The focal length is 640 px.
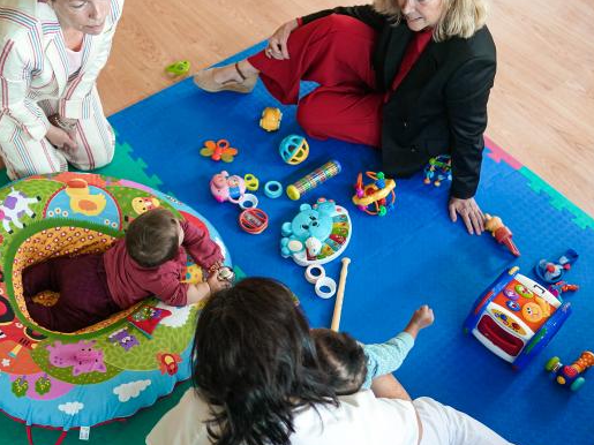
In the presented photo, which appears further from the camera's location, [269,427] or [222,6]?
[222,6]

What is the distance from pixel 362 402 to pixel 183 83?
1.86 m

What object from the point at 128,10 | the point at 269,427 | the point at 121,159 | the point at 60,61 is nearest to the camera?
the point at 269,427

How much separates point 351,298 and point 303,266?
197 mm

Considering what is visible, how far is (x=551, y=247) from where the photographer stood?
2377 mm

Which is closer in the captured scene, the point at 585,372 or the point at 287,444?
the point at 287,444

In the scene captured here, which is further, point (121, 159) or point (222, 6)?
point (222, 6)

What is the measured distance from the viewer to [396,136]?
93.8 inches

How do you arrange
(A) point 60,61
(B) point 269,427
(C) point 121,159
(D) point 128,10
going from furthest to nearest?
(D) point 128,10 → (C) point 121,159 → (A) point 60,61 → (B) point 269,427

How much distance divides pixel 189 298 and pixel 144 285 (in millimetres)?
161

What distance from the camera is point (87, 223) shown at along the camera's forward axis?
204 cm

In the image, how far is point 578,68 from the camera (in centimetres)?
302

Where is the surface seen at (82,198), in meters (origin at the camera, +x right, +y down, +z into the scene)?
(-0.70, -0.08, 2.05)

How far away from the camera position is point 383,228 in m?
2.38

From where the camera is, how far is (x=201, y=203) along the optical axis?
2379 millimetres

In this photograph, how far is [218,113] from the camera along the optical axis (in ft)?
8.66

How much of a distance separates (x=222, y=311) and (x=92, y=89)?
142 centimetres

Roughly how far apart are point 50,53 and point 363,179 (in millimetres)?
1194

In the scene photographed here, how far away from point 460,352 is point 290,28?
1343 millimetres

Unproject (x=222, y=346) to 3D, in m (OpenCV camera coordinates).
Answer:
(-0.13, 0.21, 1.08)

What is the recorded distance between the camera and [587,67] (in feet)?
9.93

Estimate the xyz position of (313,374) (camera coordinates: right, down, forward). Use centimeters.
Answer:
(3, 27, 115)

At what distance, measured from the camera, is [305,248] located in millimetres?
2229
